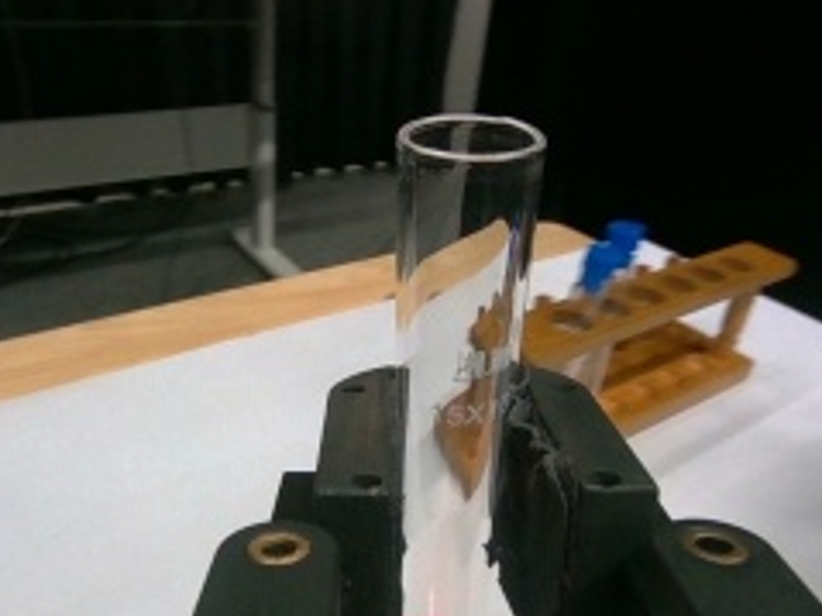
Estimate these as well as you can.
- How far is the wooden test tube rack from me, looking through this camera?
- The depth is 477 mm.
